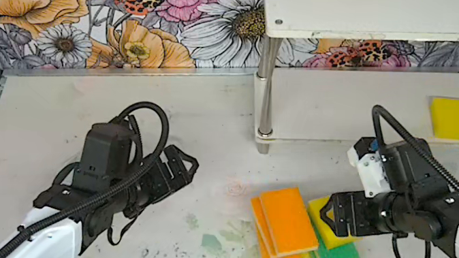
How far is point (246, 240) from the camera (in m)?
0.963
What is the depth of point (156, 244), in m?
0.952
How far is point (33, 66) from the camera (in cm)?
128.6
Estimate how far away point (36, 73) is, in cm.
130.3
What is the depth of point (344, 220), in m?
0.776
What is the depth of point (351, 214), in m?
0.763
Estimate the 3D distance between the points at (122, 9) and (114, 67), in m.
0.182
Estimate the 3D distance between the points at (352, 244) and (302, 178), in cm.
20.0
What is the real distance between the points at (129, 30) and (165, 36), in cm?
8.4
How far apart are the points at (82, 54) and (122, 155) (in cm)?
64.3
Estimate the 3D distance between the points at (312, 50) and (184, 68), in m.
0.317
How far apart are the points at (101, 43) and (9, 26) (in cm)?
20.9
